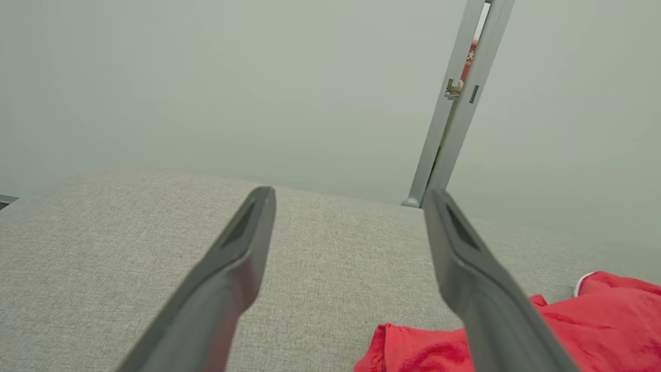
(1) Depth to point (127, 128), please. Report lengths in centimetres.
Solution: 75.1
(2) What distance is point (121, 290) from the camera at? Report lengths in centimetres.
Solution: 28.0
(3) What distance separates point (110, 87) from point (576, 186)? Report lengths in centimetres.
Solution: 97.9
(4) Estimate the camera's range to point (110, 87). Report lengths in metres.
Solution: 0.715
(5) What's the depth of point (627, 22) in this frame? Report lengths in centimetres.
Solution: 64.3
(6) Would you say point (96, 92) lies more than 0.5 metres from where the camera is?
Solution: Yes.
